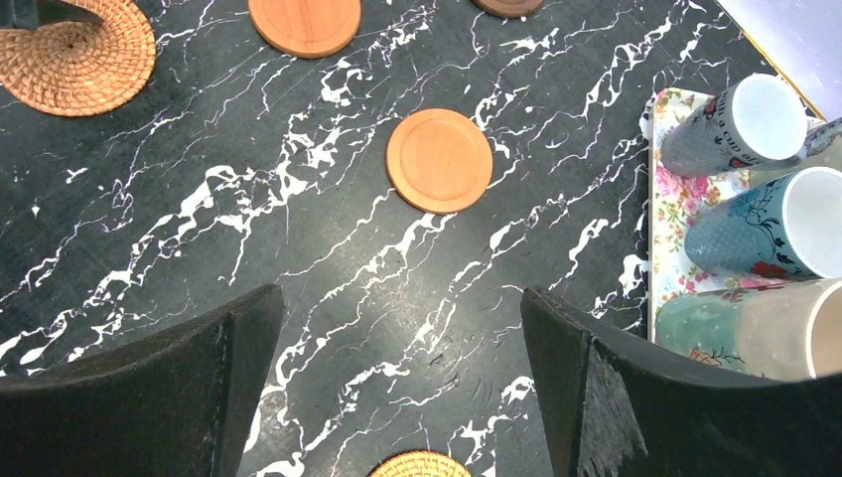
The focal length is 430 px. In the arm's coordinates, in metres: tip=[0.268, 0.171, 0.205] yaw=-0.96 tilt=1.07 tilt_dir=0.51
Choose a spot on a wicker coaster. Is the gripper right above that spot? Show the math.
Wicker coaster: pixel (74, 65)
Going straight down, the gripper lands at: (365, 310)
Offset right in the picture ≈ -0.216 m
Offset up in the picture ≈ 0.177 m
Picture right, in the arm's axes = (cos(yaw), sin(yaw)) = (cos(-0.96), sin(-0.96)) = (0.574, -0.819)
Picture up, in the arm's axes = (-sin(yaw), cos(yaw)) = (0.819, 0.574)
Move = offset right * picture right + offset up * picture up = -0.216 * (0.574, -0.819) + 0.177 * (0.819, 0.574) = (0.021, 0.279) m
Target = tip + move = (0.268, 0.171) + (0.021, 0.279) = (0.289, 0.450) m
Distance to move = sqrt(0.021^2 + 0.279^2) = 0.280 m
Lined up (within 0.02 m)? 0.280 >= 0.02, so no
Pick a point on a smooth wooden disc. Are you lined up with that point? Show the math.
Smooth wooden disc: pixel (440, 161)
Going straight down, the gripper lands at: (365, 310)
Offset right in the picture ≈ 0.059 m
Offset up in the picture ≈ 0.121 m
Picture right, in the arm's axes = (cos(yaw), sin(yaw)) = (cos(-0.96), sin(-0.96)) = (0.574, -0.819)
Picture up, in the arm's axes = (-sin(yaw), cos(yaw)) = (0.819, 0.574)
Move = offset right * picture right + offset up * picture up = 0.059 * (0.574, -0.819) + 0.121 * (0.819, 0.574) = (0.133, 0.021) m
Target = tip + move = (0.268, 0.171) + (0.133, 0.021) = (0.401, 0.192) m
Distance to move = sqrt(0.133^2 + 0.021^2) = 0.135 m
Lined up (within 0.02 m)? 0.135 >= 0.02, so no
